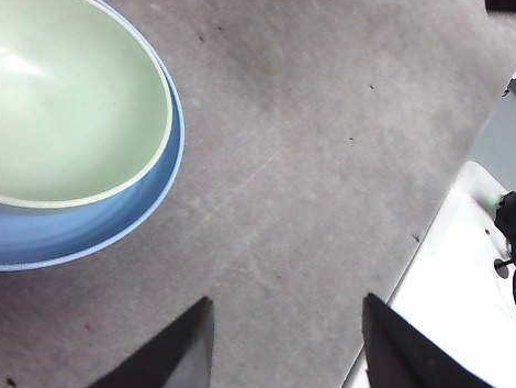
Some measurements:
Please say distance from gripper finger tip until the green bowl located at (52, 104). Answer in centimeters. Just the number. 24.4
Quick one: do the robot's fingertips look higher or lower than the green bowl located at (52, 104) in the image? lower
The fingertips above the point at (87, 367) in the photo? yes
